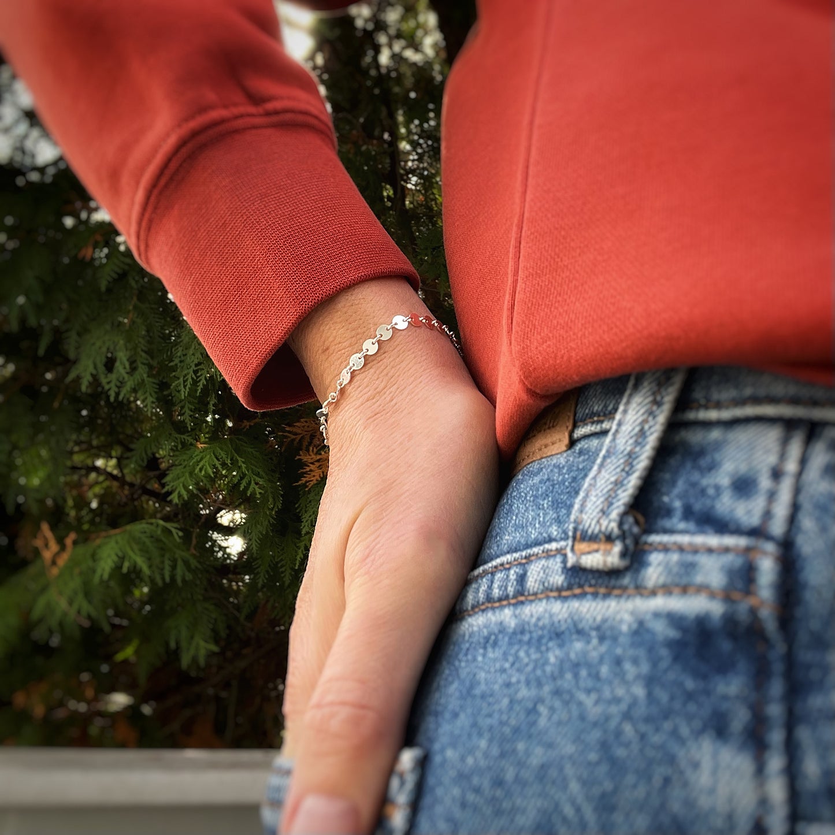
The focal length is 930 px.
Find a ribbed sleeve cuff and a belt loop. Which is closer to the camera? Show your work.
Ribbed sleeve cuff: pixel (262, 247), depth ≈ 31.8 cm
Belt loop: pixel (621, 474), depth ≈ 24.5 cm
Compare the depths: 24.5 < 31.8
Answer: belt loop
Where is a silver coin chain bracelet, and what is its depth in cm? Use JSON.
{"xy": [373, 350], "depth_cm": 32.4}
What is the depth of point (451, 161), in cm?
33.6
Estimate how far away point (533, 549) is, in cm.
25.9
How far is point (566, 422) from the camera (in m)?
0.274
